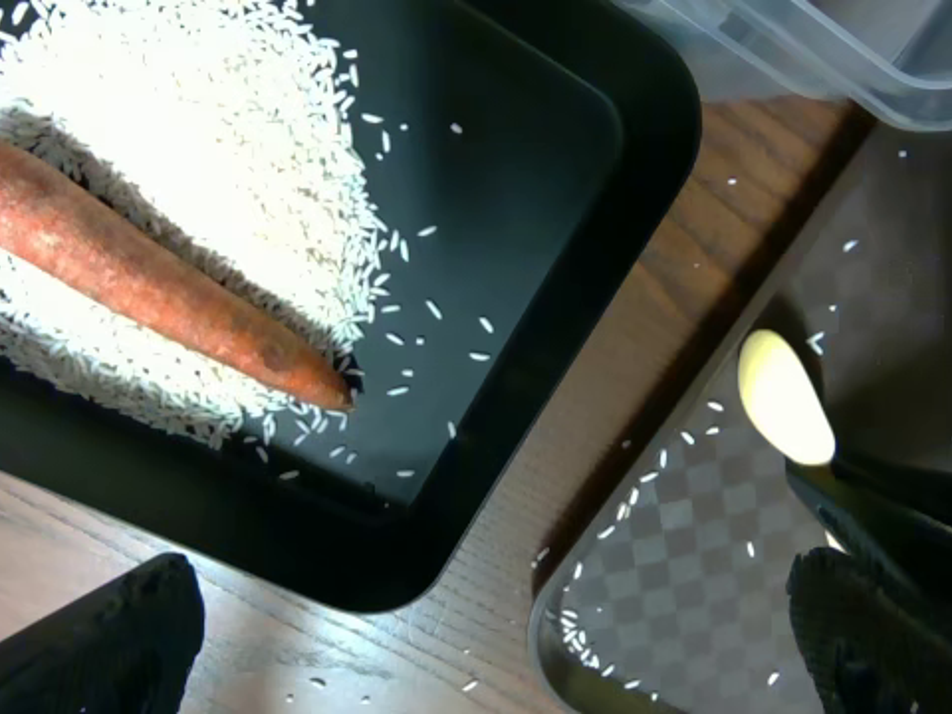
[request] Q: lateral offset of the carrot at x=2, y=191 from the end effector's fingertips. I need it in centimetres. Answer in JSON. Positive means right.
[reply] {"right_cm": -12.8}
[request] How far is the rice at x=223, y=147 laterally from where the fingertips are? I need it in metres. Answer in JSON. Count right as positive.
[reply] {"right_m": -0.080}
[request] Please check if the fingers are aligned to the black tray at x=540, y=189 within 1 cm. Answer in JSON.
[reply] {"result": false}
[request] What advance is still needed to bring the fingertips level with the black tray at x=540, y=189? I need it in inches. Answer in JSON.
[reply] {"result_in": 5.4}
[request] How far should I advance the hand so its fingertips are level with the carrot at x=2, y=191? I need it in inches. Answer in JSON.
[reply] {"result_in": 3.9}
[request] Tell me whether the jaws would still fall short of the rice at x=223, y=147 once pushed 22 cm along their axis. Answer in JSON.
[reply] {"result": false}
